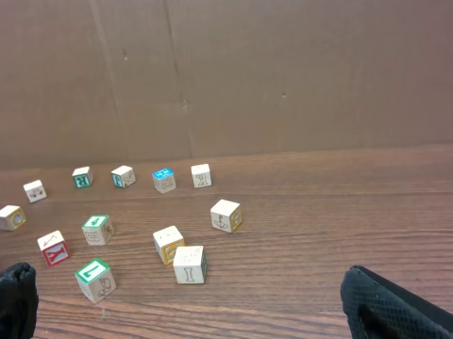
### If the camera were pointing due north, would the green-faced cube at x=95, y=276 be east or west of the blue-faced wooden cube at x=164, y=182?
West.

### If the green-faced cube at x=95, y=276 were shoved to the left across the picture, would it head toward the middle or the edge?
The edge.

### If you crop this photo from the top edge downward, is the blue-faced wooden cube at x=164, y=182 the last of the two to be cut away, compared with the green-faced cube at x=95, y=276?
No.

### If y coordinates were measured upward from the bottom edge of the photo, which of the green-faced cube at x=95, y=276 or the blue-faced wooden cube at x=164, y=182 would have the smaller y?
The green-faced cube.

